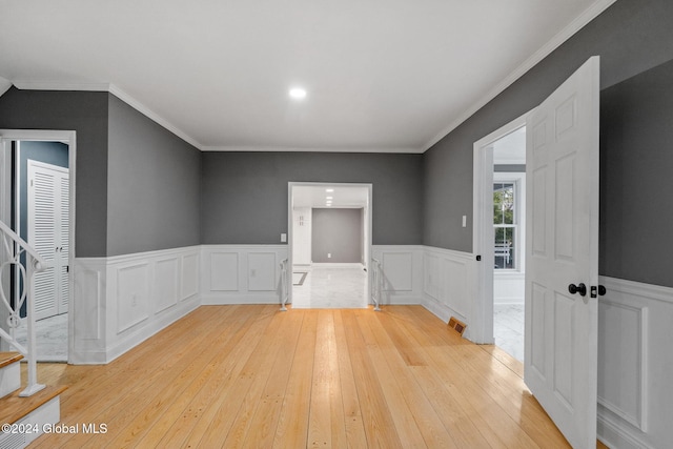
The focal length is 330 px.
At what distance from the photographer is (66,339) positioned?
371 centimetres

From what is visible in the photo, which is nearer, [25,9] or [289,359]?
[25,9]

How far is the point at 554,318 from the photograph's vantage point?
2035 mm

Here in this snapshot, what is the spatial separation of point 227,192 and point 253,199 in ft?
1.45

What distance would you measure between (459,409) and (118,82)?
390 centimetres

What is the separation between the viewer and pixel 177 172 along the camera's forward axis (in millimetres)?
4469

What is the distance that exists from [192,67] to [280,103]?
0.95 metres

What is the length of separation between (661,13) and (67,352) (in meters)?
5.06

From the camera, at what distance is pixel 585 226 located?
1697 millimetres

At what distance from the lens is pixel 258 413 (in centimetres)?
218

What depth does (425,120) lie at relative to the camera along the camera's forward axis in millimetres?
4008

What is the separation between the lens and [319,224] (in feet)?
42.4

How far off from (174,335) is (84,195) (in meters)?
1.79

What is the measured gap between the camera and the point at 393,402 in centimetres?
233

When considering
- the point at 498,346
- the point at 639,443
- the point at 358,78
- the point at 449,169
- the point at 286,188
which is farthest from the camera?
the point at 286,188

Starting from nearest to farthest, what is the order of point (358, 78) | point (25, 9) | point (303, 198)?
point (25, 9)
point (358, 78)
point (303, 198)

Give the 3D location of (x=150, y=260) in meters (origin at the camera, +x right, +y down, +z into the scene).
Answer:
(-2.14, 0.41, 3.76)

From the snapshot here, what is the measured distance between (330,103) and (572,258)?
102 inches

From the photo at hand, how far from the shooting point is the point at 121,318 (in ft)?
10.6

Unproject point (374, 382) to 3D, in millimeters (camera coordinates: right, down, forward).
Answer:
(309, 1268, 2625)

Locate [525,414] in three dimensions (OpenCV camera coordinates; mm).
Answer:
(1266, 1277, 2189)

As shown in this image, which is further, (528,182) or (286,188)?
(286,188)

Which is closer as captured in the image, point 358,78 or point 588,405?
point 588,405
